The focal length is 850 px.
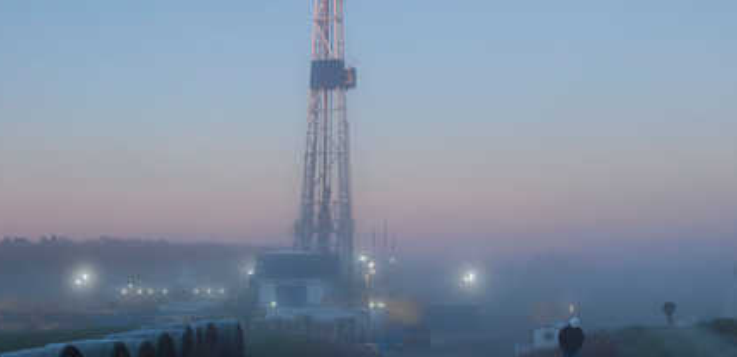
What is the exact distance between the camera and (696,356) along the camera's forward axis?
31.9 m

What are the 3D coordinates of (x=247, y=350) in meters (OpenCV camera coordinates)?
(-5.21, 7.37, 36.45)

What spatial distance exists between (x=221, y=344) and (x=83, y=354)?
1187 centimetres

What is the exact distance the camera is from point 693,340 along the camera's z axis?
39.2m

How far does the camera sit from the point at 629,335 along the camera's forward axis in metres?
42.9

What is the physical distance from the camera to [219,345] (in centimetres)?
2840

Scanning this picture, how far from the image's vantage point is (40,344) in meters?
38.7

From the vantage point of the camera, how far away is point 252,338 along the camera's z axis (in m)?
46.4

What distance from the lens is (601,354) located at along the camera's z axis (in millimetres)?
34916

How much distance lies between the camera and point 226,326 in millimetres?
29445

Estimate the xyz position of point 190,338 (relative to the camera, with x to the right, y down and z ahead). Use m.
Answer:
(-5.12, 4.60, 24.34)

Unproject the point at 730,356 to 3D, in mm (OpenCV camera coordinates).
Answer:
(13197, 6470, 31969)

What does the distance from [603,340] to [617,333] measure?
17.9 feet

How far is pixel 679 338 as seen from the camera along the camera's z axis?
39.9 metres
